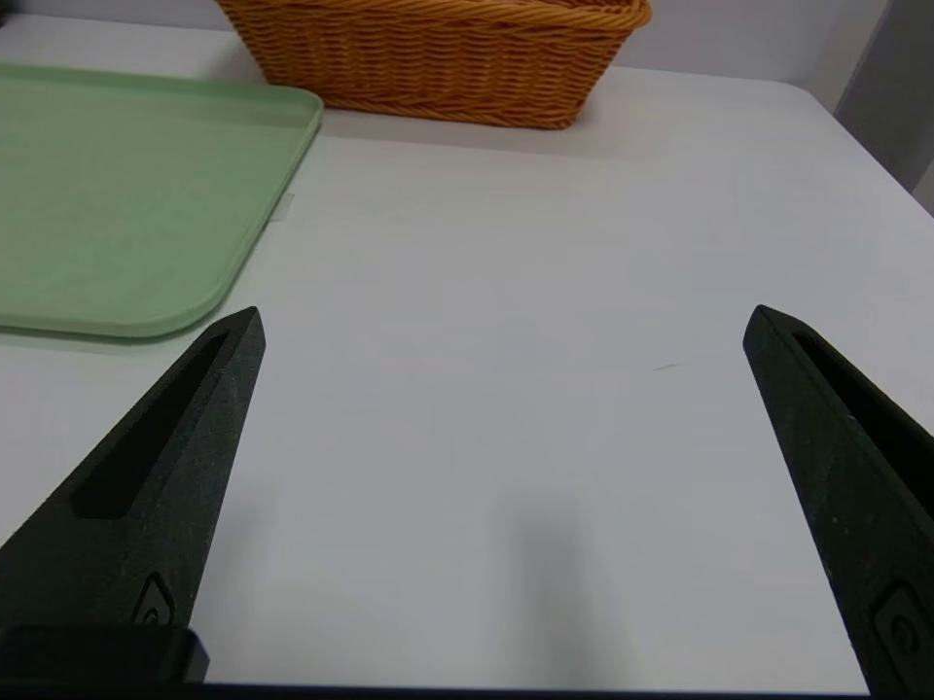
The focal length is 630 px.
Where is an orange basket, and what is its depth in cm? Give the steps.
Pixel: (492, 61)
Edge pixels: (259, 64), (607, 64)
Span in pixels = 607 - 259 = 348 px
Physical span ~ 23.8 cm
Depth = focal length * physical span / span in pixels = 630 * 23.8 / 348 = 43.1 cm
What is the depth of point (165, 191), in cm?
35.6
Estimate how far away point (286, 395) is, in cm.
25.1
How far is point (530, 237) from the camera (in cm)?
34.9
